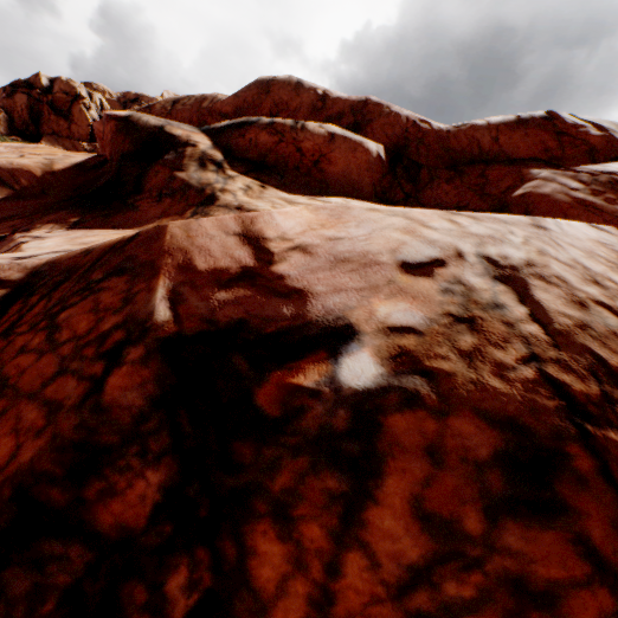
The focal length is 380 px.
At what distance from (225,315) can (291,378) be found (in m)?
0.93

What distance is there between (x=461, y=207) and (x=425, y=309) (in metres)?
11.7

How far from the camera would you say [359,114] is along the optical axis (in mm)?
16814

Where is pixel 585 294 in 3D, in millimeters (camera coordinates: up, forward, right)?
(167, 4206, 2887)

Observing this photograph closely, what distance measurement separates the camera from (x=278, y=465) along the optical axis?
9.73 feet

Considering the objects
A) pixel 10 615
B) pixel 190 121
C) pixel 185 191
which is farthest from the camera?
pixel 190 121

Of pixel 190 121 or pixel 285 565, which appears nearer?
pixel 285 565

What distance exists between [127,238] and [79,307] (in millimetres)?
1140

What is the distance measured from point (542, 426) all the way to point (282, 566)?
2187 mm

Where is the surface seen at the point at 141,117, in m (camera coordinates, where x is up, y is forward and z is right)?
(7.33, 13.84, -6.42)

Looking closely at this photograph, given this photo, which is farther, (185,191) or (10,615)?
(185,191)

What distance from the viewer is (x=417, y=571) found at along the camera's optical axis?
2.77 metres

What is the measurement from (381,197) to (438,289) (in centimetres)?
1163

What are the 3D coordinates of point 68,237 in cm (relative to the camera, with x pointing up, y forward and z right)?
(178, 888, -595)

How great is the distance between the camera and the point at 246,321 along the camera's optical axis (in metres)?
3.35

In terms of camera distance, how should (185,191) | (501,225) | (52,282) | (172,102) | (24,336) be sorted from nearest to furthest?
(24,336), (52,282), (501,225), (185,191), (172,102)

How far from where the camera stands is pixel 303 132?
1397cm

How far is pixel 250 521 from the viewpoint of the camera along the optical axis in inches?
121

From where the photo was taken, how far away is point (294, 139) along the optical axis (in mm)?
13958

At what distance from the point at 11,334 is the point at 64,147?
70.7 metres

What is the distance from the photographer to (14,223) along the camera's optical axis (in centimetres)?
1145

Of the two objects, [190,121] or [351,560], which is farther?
[190,121]

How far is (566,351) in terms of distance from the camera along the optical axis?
335cm
